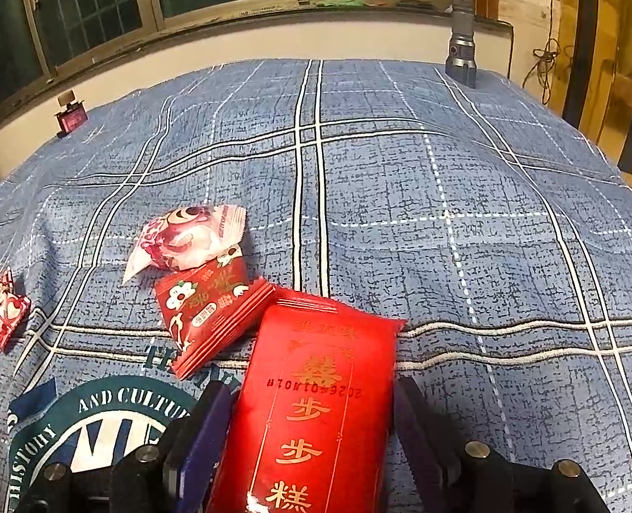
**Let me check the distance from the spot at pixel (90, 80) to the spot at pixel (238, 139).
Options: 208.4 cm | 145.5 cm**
145.5 cm

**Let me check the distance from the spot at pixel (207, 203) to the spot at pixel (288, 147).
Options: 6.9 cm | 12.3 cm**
6.9 cm

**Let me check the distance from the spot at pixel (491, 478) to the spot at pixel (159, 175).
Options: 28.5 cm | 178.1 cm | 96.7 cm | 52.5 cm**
28.5 cm

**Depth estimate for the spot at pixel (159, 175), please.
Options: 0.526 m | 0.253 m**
0.253 m

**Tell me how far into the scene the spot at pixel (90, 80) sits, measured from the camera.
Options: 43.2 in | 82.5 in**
43.2 in

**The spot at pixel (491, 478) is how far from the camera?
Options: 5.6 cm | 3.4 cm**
5.6 cm

